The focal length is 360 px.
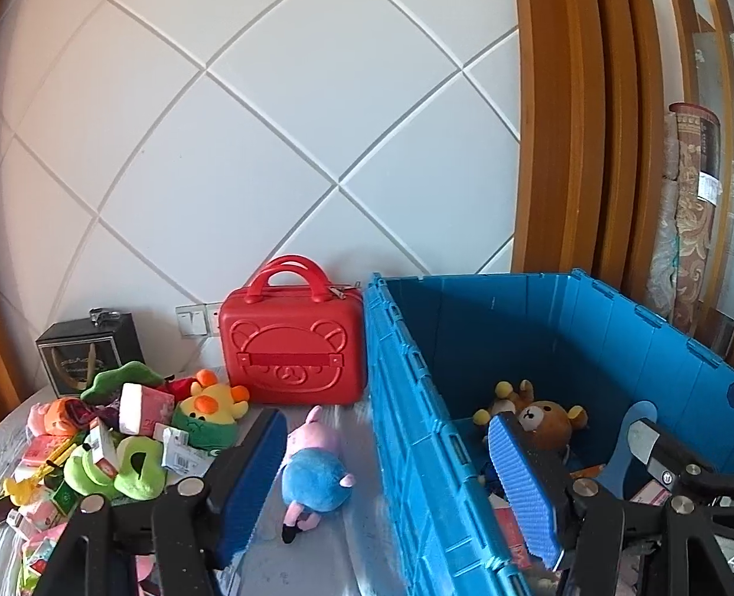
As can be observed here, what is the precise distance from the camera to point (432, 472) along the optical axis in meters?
0.22

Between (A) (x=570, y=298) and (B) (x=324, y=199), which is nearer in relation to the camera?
(A) (x=570, y=298)

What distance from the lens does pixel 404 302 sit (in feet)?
1.95

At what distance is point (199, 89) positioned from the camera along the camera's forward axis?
2.100ft

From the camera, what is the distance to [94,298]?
736 millimetres

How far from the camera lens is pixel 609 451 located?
1.499ft

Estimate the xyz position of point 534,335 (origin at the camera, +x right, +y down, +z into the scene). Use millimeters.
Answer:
(317, 68, 636)

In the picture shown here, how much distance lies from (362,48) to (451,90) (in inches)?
9.04

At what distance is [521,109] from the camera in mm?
725

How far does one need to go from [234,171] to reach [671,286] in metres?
1.27

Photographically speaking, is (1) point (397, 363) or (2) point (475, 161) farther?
(2) point (475, 161)

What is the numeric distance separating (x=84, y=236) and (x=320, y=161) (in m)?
0.61

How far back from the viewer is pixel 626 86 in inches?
25.26

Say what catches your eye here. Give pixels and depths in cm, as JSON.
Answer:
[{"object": "blue crate", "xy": [421, 452], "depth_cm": 23.9}]

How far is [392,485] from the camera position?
35.6 centimetres

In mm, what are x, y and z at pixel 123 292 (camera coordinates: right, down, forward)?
(-603, -23, 751)

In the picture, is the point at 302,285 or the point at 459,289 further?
the point at 302,285

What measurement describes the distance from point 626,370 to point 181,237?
910mm
